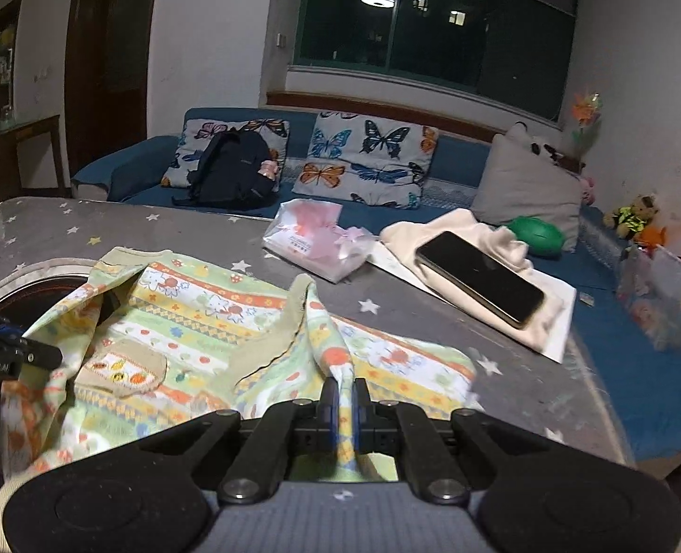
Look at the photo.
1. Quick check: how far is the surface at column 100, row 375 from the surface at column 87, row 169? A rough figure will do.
1416 mm.
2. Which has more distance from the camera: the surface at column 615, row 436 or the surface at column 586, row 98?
The surface at column 586, row 98.
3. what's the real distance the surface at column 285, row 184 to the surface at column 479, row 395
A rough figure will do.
1558 mm.
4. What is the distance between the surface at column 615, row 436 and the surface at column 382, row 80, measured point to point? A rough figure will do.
2378 mm.
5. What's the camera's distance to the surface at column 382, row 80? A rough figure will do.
2089 mm.
